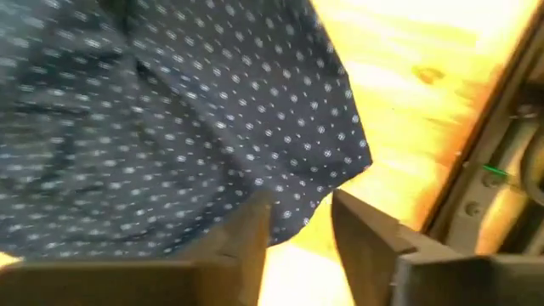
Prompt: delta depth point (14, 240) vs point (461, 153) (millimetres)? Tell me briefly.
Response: About 54 mm.

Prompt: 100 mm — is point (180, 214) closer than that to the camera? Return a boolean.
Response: False

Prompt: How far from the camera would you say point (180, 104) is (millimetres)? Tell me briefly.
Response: Roughly 202 mm.

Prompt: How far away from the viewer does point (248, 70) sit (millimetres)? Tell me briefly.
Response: Around 198 mm.

